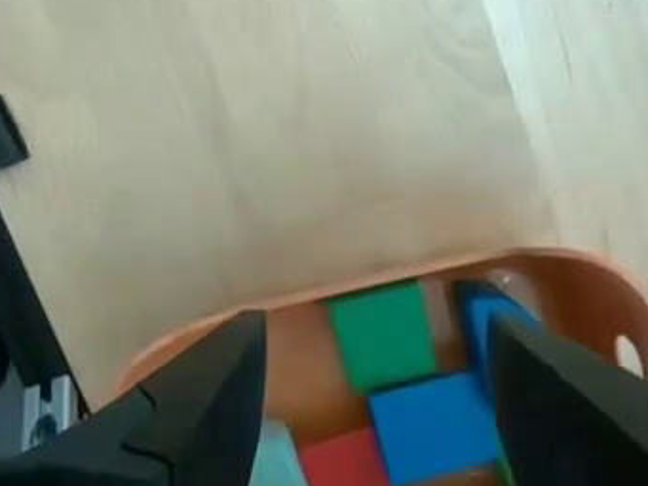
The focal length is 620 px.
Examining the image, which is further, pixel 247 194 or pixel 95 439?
pixel 247 194

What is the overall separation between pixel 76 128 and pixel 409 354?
0.141 m

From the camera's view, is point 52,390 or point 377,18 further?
point 52,390

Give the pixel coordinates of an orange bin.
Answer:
(580, 291)

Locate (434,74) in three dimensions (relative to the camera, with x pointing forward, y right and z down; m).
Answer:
(0.212, 0.038, -0.058)

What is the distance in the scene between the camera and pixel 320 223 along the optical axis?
222 mm

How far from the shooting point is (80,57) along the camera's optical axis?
0.214 meters

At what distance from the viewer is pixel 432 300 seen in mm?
219

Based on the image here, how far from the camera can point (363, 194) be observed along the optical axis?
0.722 feet

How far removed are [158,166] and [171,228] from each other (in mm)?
23

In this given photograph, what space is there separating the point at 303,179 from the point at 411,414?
0.089 metres

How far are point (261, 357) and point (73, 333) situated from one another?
157 millimetres

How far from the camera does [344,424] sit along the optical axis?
0.231m

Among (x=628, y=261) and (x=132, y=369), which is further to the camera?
(x=628, y=261)

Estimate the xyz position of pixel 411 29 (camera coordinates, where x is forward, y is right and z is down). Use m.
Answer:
(0.209, 0.030, -0.073)

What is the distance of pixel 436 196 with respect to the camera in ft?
0.720

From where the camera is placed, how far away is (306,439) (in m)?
0.232

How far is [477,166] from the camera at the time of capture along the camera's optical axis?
217mm
